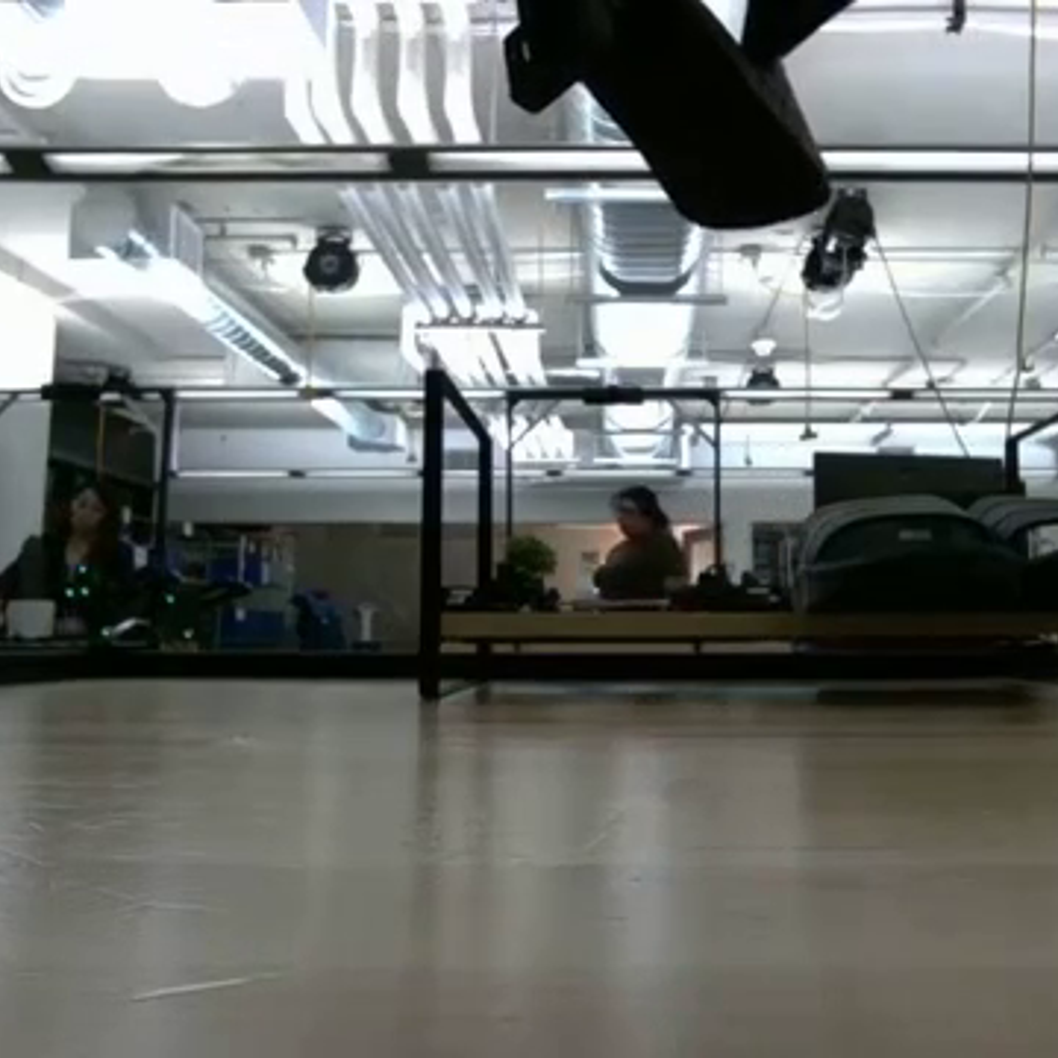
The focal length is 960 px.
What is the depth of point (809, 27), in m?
0.618
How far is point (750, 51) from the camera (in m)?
0.623
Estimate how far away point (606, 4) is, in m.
0.433
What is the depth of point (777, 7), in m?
0.593
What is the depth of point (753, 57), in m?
0.624
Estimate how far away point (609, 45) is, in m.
0.440
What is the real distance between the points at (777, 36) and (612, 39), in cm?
21.1
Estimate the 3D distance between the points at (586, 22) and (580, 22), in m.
0.003
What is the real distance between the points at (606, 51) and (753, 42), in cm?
21.8
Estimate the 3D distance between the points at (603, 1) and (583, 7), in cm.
1.1
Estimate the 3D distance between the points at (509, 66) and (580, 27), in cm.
4.1
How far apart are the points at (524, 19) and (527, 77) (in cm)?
2.7
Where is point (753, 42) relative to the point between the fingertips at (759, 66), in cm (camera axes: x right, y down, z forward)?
-0.7, -0.5, -2.1
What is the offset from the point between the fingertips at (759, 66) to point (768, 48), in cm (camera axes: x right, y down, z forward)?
0.2, 0.2, -2.7
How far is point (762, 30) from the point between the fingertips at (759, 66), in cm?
3.2
